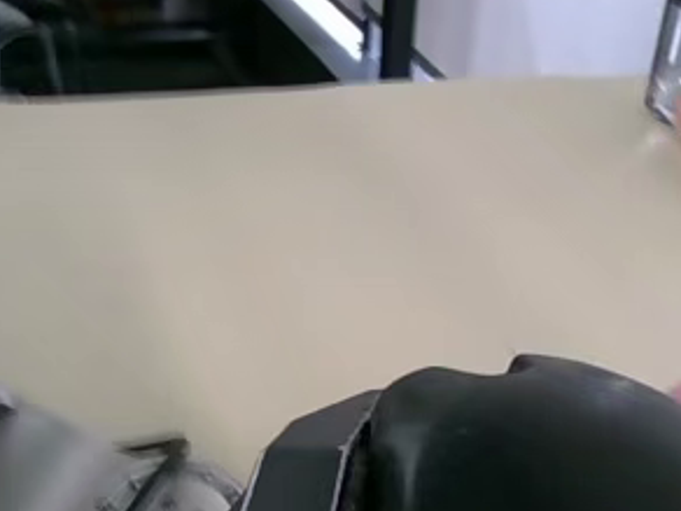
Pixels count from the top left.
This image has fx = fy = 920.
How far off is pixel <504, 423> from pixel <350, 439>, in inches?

0.5 inches

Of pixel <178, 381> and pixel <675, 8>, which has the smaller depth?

pixel <178, 381>

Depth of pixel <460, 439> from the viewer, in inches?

2.9 inches

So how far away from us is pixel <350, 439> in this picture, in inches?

3.0 inches

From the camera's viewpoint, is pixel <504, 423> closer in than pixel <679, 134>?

yes

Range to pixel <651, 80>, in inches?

34.9 inches

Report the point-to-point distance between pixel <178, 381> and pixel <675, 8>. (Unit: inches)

23.6 inches

